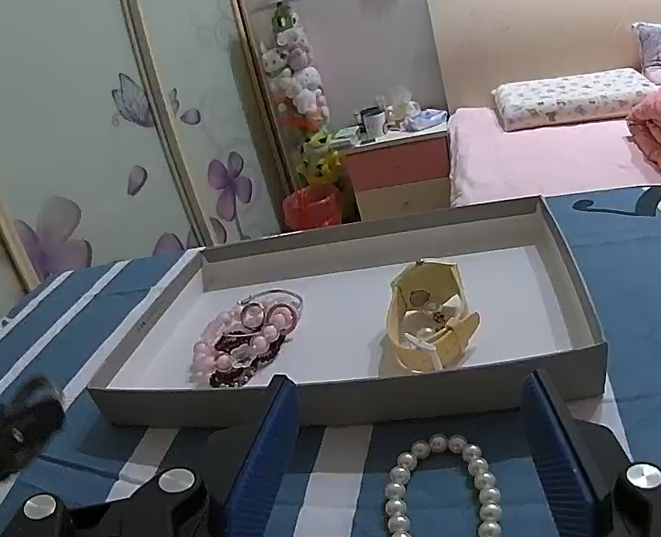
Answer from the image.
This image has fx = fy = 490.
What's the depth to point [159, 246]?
1.55 m
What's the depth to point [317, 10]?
2.10 m
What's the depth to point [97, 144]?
1.31 m
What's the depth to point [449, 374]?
0.23 m
